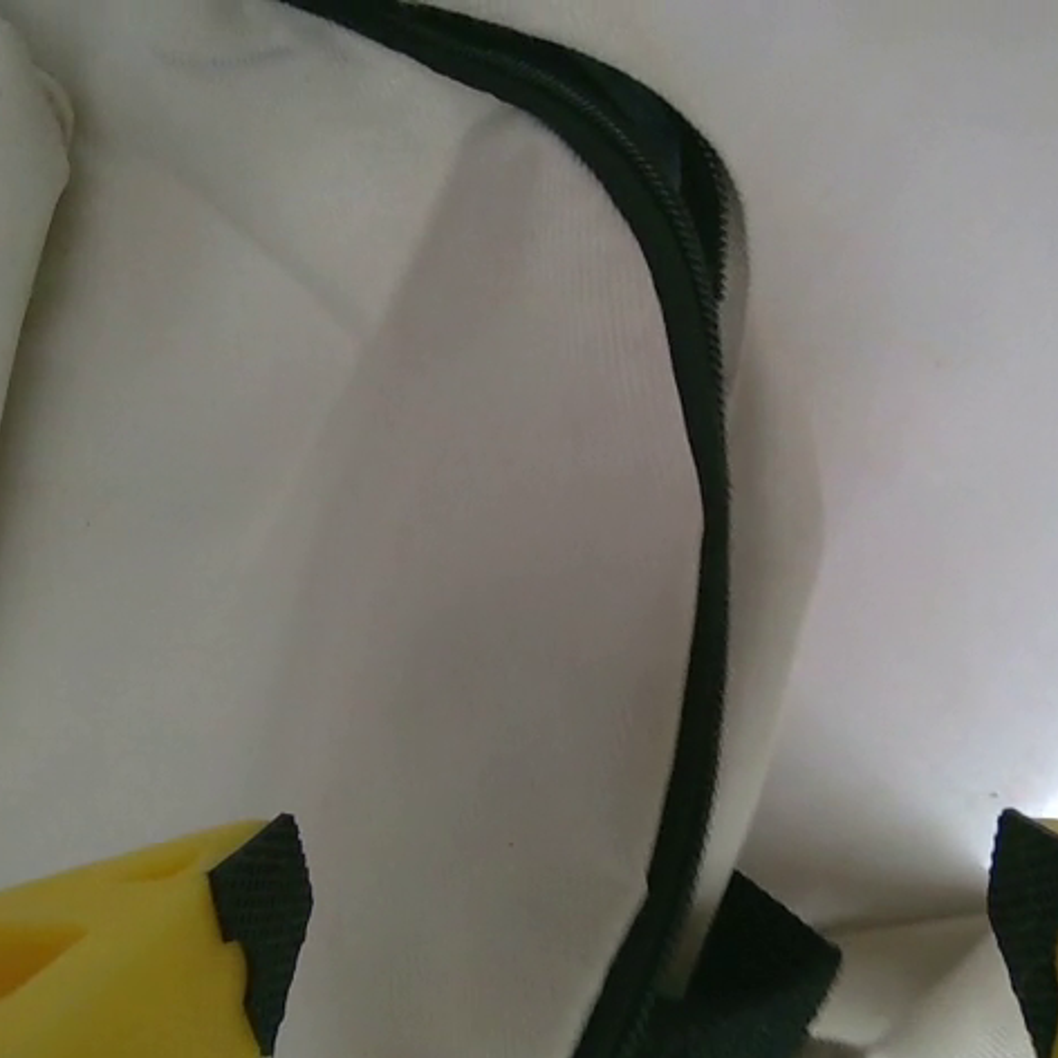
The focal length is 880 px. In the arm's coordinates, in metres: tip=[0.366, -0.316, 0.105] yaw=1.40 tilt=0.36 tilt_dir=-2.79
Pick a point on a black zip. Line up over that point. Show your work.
Black zip: pixel (698, 449)
Where the gripper would land: (716, 666)
Gap right in the image ≈ -0.003 m
Gap up in the image ≈ 0.039 m
Image right, in the arm's axes = (cos(yaw), sin(yaw)) = (cos(1.40), sin(1.40)) = (0.170, 0.985)
Image up, in the arm's axes = (-sin(yaw), cos(yaw)) = (-0.985, 0.170)
Move = gap right * image right + gap up * image up = -0.003 * (0.170, 0.985) + 0.039 * (-0.985, 0.170) = (-0.039, 0.004) m
Goal = tip + move = (0.366, -0.316) + (-0.039, 0.004) = (0.327, -0.312) m
Length of the move = sqrt((-0.039)^2 + 0.004^2) = 0.039 m
Lined up before moving (within 0.02 m)? 0.039 >= 0.02, so no
